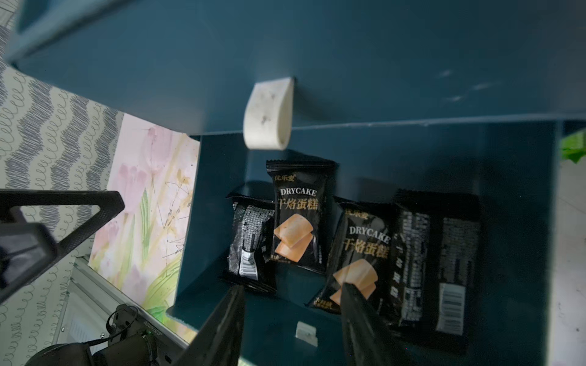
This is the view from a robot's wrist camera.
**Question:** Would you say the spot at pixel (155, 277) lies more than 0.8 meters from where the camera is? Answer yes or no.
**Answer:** no

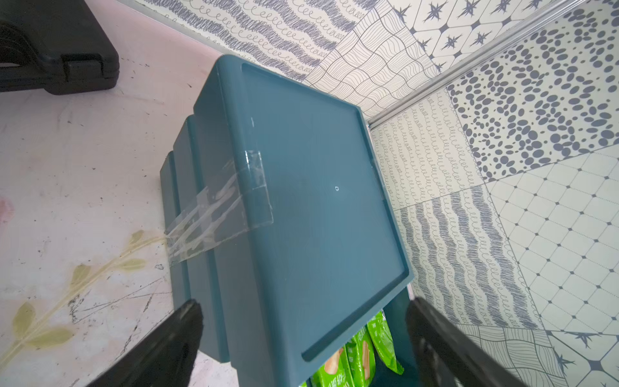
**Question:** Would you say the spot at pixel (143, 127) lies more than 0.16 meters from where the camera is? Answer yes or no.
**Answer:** yes

